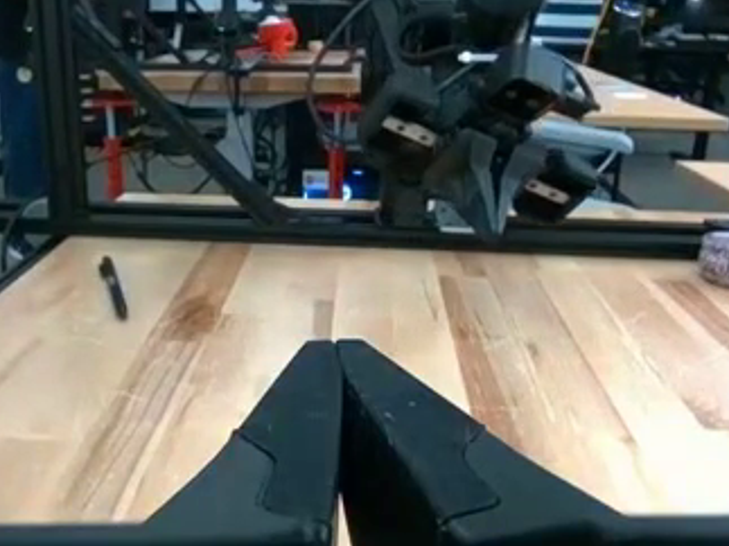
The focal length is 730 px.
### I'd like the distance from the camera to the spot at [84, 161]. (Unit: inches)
I'd estimate 29.2 in.

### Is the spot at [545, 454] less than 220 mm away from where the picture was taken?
No.

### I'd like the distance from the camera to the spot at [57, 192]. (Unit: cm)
It's roughly 73.3 cm from the lens.

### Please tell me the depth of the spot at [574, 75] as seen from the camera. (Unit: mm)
Depth: 557 mm.

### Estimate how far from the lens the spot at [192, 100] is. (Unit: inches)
Its depth is about 79.4 in.

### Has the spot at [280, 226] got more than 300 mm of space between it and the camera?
Yes.

